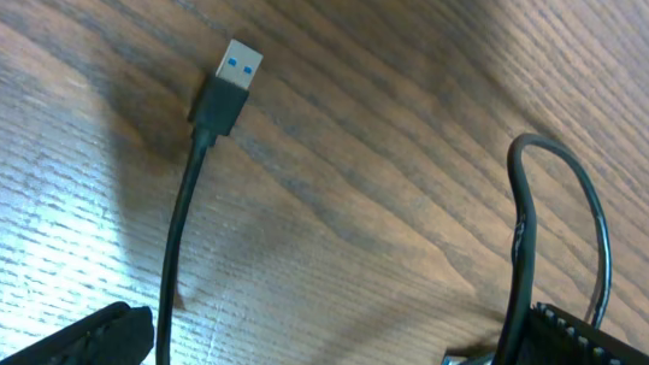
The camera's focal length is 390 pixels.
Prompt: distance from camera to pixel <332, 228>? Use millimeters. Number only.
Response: 159

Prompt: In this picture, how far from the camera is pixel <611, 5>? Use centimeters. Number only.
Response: 18.3

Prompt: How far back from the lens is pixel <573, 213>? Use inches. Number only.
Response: 7.9

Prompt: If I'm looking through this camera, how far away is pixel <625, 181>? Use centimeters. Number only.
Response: 20.7

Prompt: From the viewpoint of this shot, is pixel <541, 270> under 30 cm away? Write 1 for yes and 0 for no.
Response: 1

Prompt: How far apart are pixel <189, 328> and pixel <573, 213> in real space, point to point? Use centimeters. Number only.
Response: 19.3

